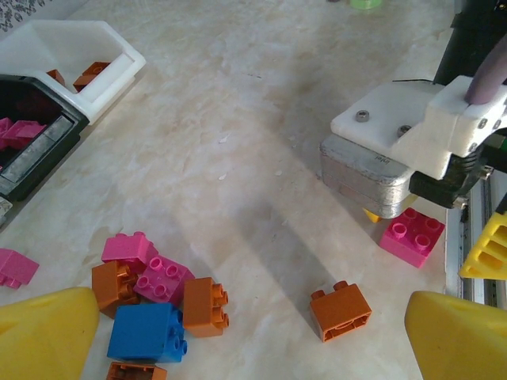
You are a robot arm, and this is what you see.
Which side of the blue brick near (146, 334), left or right in the camera view, faces away from the magenta brick near (413, 233)?
A) left B) right
A) left
In the camera image, with column numbers increasing leftward, does the blue brick near (146, 334) have a smaller or larger column number than the gripper?
A) smaller B) larger
B) larger
If a robot mixed up left and right and fetched what it thought was the left one of the orange brick near (113, 281) and the orange-brown brick near (204, 297) in this image, which would it bring, the orange brick near (113, 281) or the orange-brown brick near (204, 297)?
A) the orange-brown brick B) the orange brick
A) the orange-brown brick
